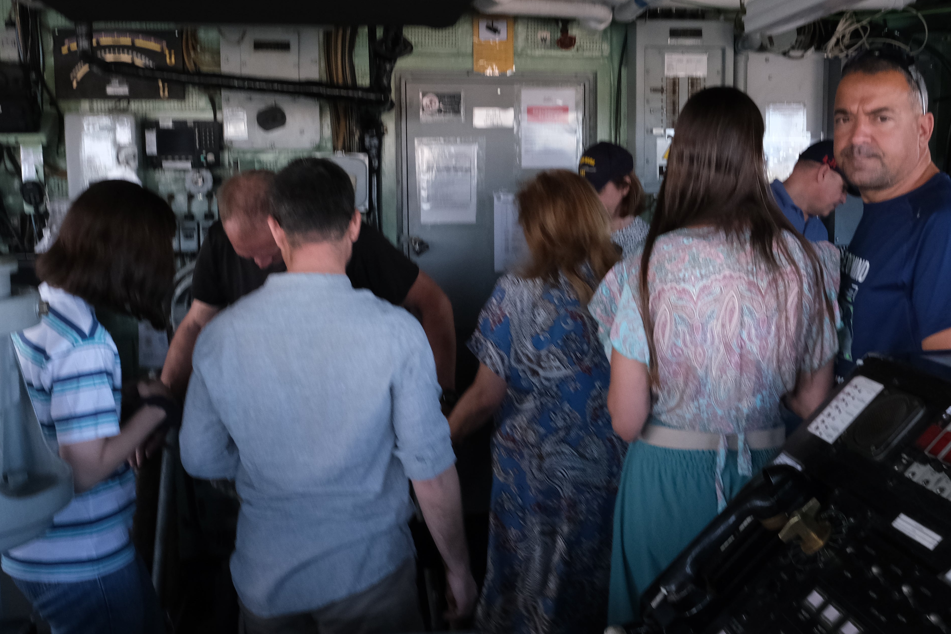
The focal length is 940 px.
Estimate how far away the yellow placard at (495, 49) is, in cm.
421.9
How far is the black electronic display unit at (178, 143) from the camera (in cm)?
400.0
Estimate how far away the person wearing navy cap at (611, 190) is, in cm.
316.8
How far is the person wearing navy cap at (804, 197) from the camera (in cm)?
319.7
